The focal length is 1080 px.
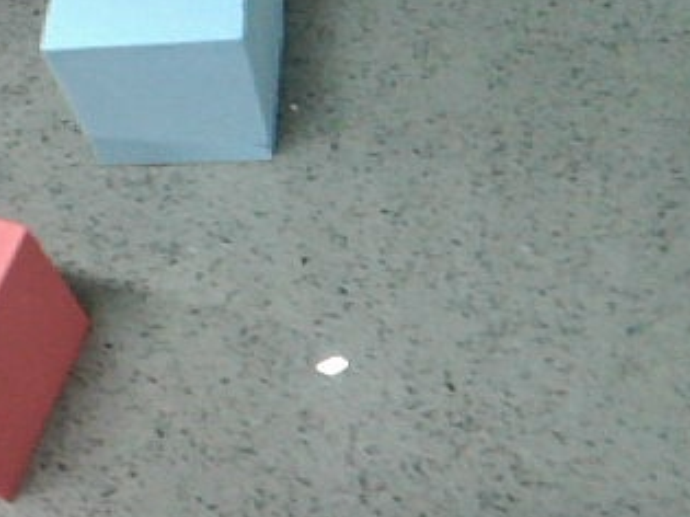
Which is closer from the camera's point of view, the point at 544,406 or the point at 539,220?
the point at 544,406

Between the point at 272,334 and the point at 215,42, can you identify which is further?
the point at 272,334

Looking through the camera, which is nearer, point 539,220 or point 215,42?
point 215,42

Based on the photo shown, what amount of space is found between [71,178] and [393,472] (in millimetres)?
148

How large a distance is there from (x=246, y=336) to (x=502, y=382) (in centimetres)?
7.6

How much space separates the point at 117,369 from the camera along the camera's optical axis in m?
0.32

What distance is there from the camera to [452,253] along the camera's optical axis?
33.3 centimetres

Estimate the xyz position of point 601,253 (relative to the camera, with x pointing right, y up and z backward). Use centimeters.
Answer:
(7.4, 0.1, -32.9)

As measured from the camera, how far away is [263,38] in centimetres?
33.6

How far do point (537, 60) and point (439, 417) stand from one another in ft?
0.42

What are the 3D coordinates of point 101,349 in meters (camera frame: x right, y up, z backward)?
(-0.075, -0.028, -0.326)

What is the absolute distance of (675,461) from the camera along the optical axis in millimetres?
297

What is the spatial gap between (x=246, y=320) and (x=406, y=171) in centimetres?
7.0

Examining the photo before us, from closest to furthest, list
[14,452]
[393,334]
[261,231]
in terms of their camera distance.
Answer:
[14,452] → [393,334] → [261,231]

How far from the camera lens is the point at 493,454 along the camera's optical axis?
0.30 meters

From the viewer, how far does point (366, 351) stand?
0.32 m

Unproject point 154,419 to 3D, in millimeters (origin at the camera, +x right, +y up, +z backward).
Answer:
(-56, -48, -313)

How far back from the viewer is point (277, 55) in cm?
36.1

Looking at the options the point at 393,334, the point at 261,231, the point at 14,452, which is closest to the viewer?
the point at 14,452

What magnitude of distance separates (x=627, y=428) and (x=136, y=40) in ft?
0.56

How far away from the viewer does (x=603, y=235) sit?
332 mm

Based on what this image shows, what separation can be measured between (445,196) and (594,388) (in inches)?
2.97

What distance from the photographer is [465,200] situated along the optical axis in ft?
1.12
